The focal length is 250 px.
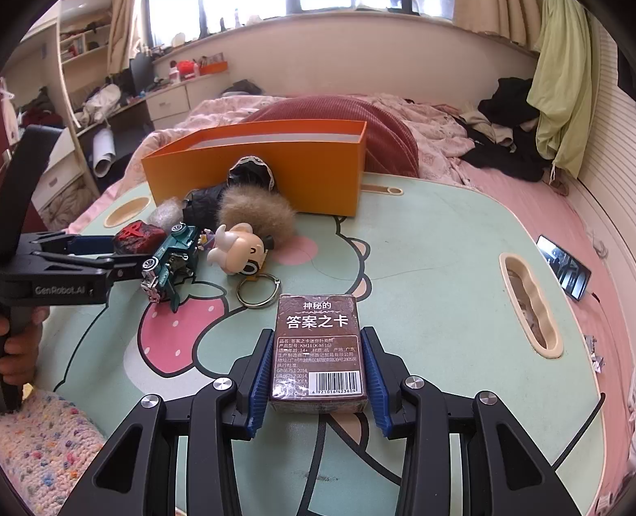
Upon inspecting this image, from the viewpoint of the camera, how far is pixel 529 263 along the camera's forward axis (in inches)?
6.73

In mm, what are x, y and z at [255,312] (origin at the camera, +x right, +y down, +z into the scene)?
(-37, 32, 144)

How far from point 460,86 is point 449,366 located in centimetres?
145.8

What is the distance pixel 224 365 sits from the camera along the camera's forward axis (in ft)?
0.383

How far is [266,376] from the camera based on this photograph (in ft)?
0.291

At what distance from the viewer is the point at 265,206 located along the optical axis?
0.169 m

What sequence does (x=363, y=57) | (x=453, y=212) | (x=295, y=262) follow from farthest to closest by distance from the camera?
1. (x=363, y=57)
2. (x=453, y=212)
3. (x=295, y=262)

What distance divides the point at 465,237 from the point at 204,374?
22.6 cm

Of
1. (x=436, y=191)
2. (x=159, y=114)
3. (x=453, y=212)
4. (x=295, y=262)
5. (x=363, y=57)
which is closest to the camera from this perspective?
(x=295, y=262)

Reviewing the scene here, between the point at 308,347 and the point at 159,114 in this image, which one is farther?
the point at 159,114

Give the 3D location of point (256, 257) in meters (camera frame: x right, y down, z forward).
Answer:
(-0.037, -0.001, 0.148)

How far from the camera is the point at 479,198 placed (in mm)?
260

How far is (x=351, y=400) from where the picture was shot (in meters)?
0.085

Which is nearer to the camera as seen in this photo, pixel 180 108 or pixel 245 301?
pixel 245 301

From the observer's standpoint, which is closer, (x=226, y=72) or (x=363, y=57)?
(x=363, y=57)

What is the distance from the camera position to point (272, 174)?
189mm

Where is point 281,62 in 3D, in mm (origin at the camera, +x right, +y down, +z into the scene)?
(-215, -1165, 1144)

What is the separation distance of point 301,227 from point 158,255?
11.7 centimetres

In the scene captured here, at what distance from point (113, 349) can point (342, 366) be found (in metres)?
0.148

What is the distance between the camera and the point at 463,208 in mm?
239

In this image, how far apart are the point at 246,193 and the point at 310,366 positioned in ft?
0.412

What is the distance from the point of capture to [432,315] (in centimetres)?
13.8

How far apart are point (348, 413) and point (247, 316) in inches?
3.14
